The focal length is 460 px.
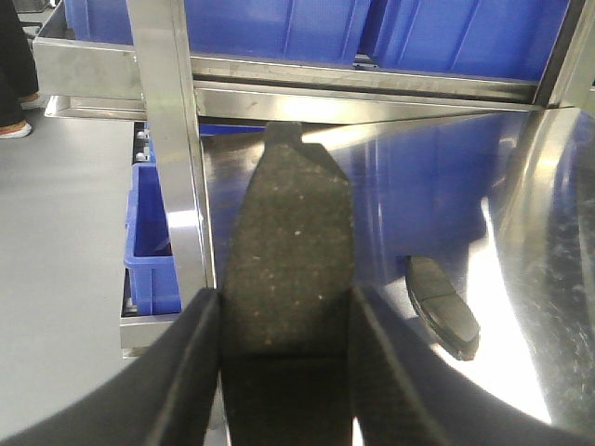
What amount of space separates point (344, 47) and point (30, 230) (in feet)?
4.565

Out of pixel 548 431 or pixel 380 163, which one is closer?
pixel 548 431

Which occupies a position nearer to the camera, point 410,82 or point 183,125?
point 183,125

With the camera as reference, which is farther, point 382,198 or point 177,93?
point 177,93

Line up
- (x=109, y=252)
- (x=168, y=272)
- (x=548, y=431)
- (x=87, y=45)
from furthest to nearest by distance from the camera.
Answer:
(x=109, y=252)
(x=168, y=272)
(x=87, y=45)
(x=548, y=431)

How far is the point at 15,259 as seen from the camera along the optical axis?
60.51 inches

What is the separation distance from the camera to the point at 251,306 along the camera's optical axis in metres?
0.106

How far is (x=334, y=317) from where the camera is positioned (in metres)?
0.108

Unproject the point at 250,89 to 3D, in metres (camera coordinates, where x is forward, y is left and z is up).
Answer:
(0.631, 0.050, 0.157)

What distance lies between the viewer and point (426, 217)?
507mm

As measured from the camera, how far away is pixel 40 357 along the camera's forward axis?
1.250 m

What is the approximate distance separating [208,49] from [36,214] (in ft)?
4.326

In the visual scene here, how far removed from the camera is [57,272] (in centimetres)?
149.6

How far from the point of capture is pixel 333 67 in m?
0.678

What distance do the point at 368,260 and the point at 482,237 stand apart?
130mm

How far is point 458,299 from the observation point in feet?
1.298

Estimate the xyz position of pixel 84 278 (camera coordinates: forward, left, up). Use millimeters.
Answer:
(1480, 649, -238)

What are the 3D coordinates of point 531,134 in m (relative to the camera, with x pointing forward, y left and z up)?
(0.677, -0.357, 0.102)

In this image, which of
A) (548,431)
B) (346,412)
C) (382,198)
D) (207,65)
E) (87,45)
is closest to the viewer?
(548,431)

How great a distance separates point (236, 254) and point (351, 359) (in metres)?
0.035

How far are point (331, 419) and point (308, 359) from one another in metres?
0.017

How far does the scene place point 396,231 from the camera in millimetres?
487

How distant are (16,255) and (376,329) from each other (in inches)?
68.22
